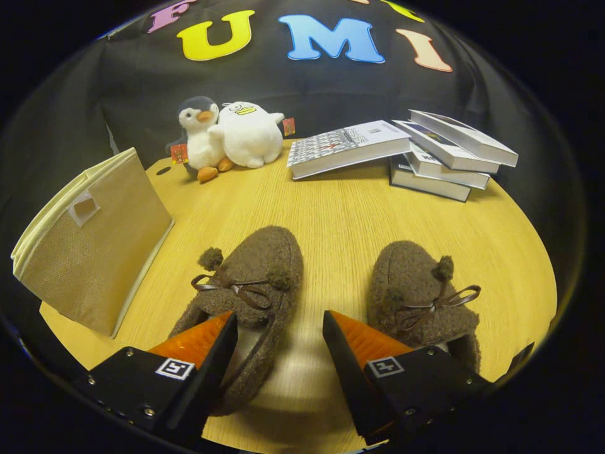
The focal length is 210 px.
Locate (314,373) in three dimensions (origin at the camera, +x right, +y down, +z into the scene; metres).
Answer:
(0.016, 0.154, 0.145)

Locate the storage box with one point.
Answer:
(92, 242)

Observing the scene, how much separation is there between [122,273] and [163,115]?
765 mm

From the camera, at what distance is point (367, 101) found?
571 millimetres

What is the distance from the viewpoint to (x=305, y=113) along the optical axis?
62.3 cm

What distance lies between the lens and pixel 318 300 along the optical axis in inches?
8.14

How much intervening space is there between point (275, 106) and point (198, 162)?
1.312 ft

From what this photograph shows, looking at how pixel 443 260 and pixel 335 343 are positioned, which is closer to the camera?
pixel 335 343

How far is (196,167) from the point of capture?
41.1cm

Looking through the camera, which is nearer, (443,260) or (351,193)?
(443,260)

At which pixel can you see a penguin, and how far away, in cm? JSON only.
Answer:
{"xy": [200, 135], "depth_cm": 37.8}

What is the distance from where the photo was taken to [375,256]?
0.240 m

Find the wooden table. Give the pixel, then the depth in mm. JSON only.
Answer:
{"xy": [338, 214], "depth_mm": 299}

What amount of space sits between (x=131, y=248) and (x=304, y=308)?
25.7 cm

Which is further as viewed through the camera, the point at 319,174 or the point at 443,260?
the point at 319,174

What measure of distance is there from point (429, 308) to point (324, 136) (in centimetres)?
44.4

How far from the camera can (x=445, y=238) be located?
9.58 inches

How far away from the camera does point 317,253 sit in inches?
9.95

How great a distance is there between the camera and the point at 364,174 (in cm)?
36.9

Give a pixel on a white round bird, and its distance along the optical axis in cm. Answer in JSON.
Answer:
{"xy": [250, 132], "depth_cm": 39.1}

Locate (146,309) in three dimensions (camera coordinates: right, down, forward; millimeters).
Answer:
(-212, 129, 203)
